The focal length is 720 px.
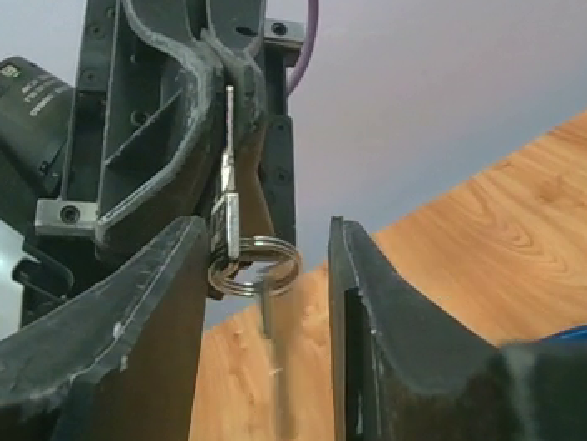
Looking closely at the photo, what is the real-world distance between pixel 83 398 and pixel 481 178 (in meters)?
0.755

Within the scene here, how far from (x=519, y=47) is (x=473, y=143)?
0.123 metres

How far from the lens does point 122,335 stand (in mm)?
87

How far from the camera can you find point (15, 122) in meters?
0.291

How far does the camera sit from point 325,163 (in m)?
0.806

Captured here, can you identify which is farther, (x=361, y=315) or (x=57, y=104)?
(x=57, y=104)

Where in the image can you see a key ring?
(255, 262)

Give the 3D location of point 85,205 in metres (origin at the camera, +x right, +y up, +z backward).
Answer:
(-0.064, 0.005, -0.220)

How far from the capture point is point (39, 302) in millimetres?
336

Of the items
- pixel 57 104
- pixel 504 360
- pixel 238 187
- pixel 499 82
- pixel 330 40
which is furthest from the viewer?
pixel 499 82

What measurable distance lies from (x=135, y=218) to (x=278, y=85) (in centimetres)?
9.4

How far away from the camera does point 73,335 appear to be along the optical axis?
0.088m

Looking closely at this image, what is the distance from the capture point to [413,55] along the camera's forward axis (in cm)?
78.2

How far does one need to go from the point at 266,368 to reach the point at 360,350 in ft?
2.031

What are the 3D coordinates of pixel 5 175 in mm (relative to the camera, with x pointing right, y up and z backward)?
(-122, 19, -300)

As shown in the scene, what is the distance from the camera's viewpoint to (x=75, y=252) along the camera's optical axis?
0.325 meters

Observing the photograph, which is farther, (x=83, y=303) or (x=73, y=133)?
(x=73, y=133)

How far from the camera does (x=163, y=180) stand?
0.549 ft
